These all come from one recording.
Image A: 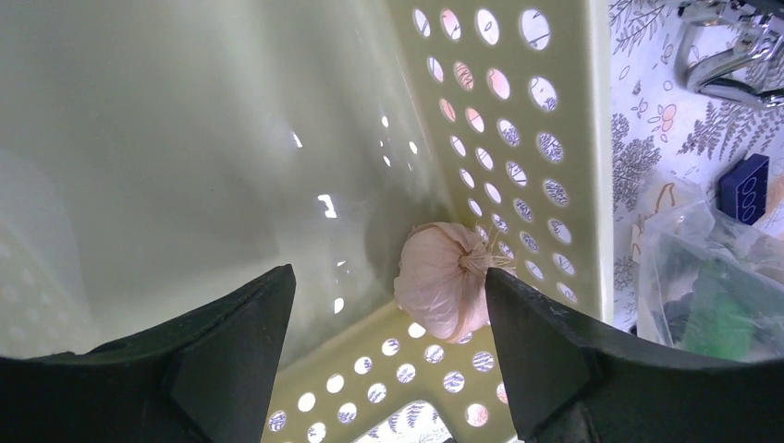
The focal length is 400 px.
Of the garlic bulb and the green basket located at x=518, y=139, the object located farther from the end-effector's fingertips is the green basket.
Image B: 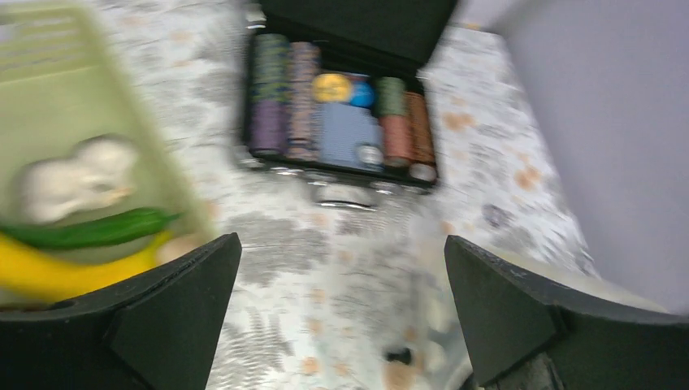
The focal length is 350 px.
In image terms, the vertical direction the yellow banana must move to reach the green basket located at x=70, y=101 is up.
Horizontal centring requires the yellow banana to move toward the right.
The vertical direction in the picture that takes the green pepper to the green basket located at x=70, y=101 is up.
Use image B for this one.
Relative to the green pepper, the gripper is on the right.
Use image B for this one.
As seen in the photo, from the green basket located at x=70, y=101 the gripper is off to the right.
